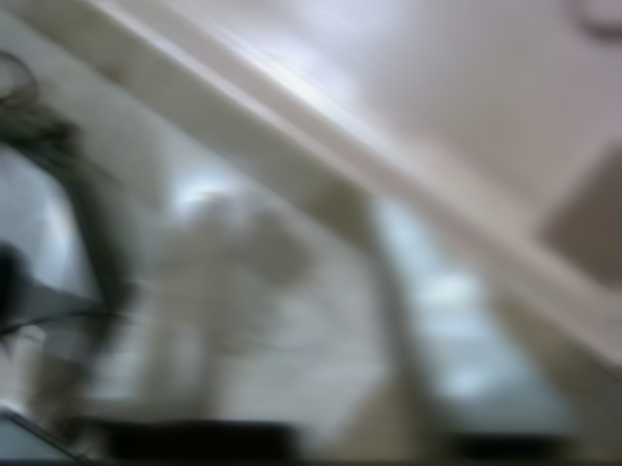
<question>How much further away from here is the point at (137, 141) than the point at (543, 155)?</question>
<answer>roughly 8.4 in</answer>
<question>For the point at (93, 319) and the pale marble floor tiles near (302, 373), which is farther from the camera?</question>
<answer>the pale marble floor tiles near (302, 373)</answer>
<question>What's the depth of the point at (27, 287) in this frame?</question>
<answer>roughly 17.3 in</answer>
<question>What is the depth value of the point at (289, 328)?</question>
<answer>roughly 28.8 in</answer>
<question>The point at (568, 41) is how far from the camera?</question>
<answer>roughly 15.9 in</answer>
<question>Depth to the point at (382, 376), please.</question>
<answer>roughly 30.3 in</answer>
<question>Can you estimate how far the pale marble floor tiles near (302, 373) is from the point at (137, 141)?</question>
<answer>roughly 18.1 in</answer>
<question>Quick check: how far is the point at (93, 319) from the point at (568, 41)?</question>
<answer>roughly 21.5 in</answer>
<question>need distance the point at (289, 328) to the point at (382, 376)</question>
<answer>roughly 7.1 in</answer>
